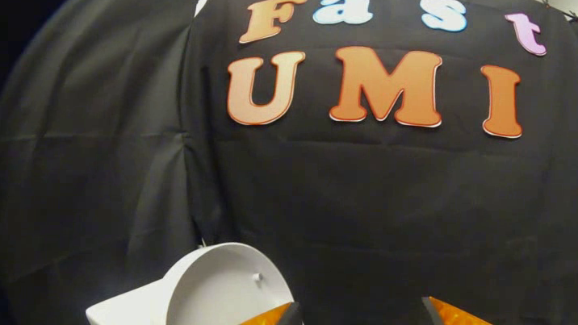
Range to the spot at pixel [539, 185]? 654 mm.
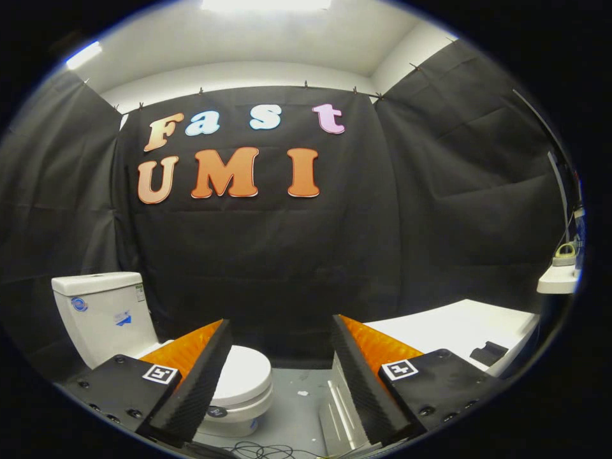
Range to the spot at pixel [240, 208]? 1149 mm.
